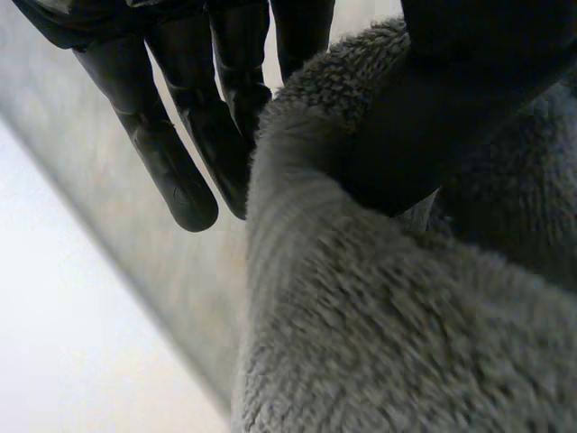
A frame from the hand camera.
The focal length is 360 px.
Point [159, 216] is less than 28 centimeters from camera, true? True or false?
false
Of the two, point [96, 312] and the white table @ [55, 353], which one is farther back?
point [96, 312]
How far off is point [116, 185] from whoever took this picture? Use cm. Roughly is fine.
~66 centimeters
Who is nearer to the camera, point [124, 413] or point [139, 349]?
point [124, 413]
Report the point-to-point distance between the white table @ [55, 353] and point [120, 308]. Use cm. Roughly is fine.
~13 centimeters
If I'm looking through this camera, how far away is point [120, 308]? Use cm. Roughly is fine.
~57 centimeters
Camera-to-point [129, 341] range? Use cm. Roughly is fine.
~54 centimeters
Tell me how far it is between point [96, 312] and point [159, 216]. Use cm. Roughly is fine.
~19 centimeters
